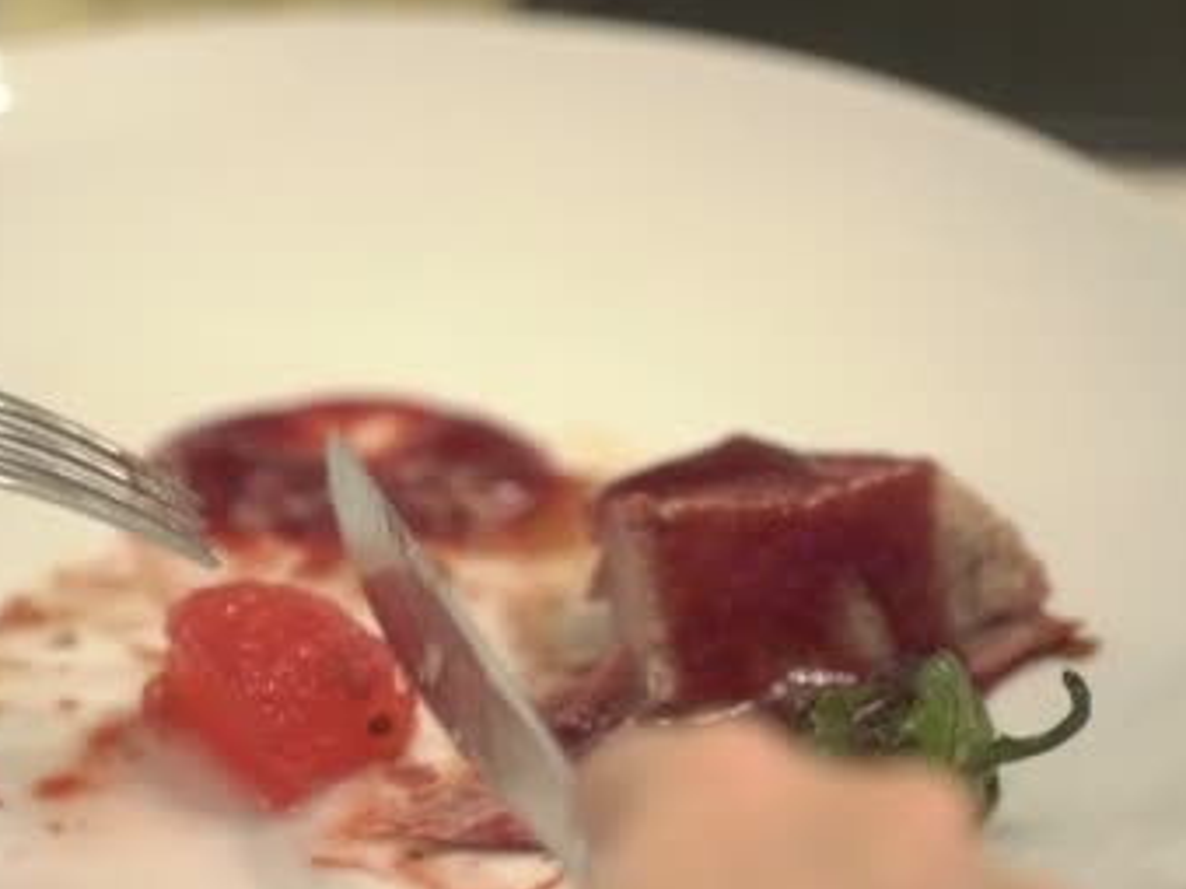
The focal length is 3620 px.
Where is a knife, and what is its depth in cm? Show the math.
Pixel: (456, 663)
Edges: (327, 446), (582, 876)
Span in the image = √((582 − 327)² + (876 − 446)²) = 500 px
Physical span ≈ 7.0 cm
Distance from the camera = focal length × physical span / span in the image = 3620 × 7.0 / 500 = 50.7 cm
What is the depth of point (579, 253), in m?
0.695
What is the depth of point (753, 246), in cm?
68.9
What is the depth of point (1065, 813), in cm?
53.9
